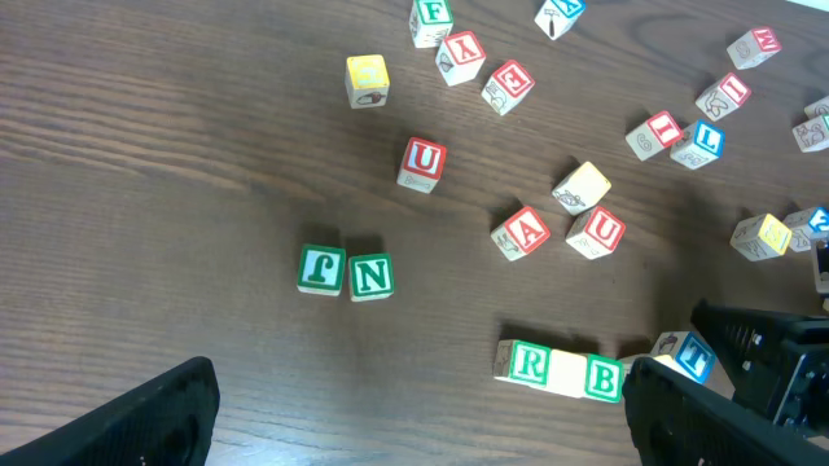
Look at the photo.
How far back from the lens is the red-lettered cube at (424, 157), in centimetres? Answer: 33.0 cm
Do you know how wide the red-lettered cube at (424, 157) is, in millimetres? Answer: 30 mm
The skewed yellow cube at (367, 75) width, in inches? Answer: 1.4 in
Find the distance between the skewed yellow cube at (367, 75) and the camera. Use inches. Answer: 13.3 in
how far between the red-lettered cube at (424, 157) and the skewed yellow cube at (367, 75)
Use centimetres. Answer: 8.2 cm
